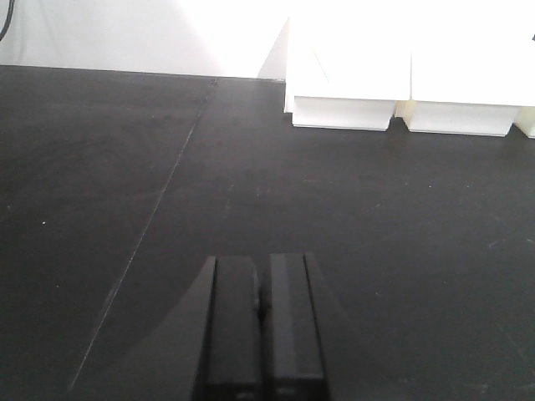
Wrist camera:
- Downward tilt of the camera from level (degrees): 35
